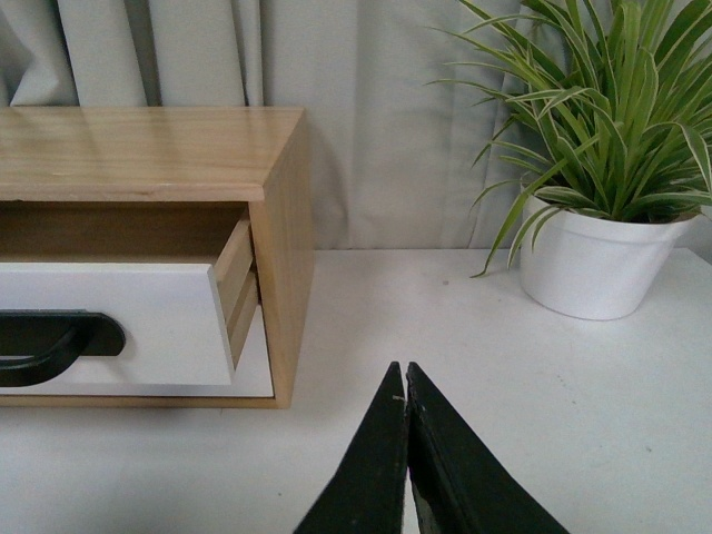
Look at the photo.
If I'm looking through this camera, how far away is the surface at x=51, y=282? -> around 219 millimetres
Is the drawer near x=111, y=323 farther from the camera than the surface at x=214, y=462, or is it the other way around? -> the surface at x=214, y=462
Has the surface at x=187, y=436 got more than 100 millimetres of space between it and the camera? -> yes
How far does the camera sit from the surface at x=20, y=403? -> around 391 millimetres
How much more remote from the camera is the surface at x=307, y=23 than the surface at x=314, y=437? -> around 116 millimetres
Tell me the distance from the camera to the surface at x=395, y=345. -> around 474 millimetres
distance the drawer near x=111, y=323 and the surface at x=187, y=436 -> around 179 millimetres
